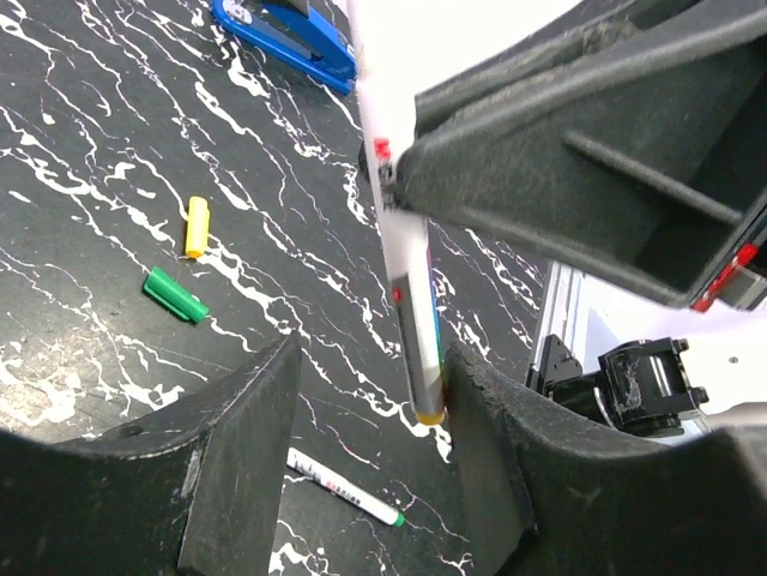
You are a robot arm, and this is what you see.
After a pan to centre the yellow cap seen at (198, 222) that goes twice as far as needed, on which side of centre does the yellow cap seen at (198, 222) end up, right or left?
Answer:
Right.
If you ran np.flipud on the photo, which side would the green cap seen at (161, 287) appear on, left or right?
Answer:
Left.
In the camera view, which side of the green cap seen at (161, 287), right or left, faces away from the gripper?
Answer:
Left.
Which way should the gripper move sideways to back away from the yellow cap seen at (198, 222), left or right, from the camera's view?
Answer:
Right.
